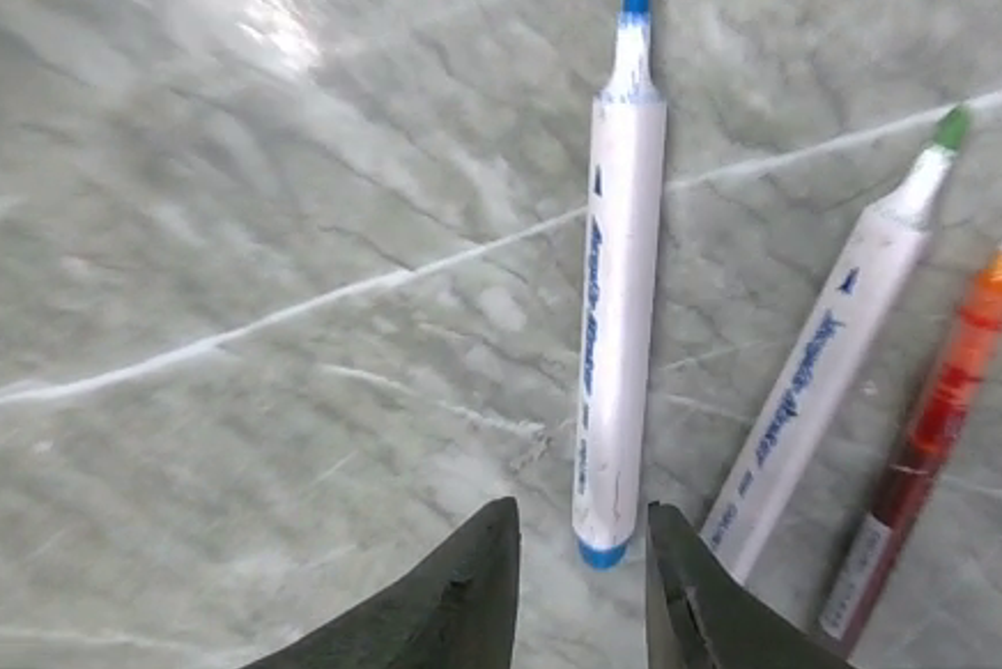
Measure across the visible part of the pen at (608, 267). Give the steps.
Actual size: about 1.2 cm
Edges: (583, 266), (652, 270)
Apparent size = sqrt((652 - 583)^2 + (270 - 266)^2) = 69 px
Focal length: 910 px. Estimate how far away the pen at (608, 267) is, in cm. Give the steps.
Depth = focal length * actual size / apparent size = 910 * 1.2 / 69 = 15.8 cm
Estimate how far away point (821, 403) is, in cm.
16.8
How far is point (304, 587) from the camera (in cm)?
20.5
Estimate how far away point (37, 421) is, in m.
0.189
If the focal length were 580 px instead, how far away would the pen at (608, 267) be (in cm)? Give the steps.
Depth = focal length * actual size / apparent size = 580 * 1.2 / 69 = 10.1 cm
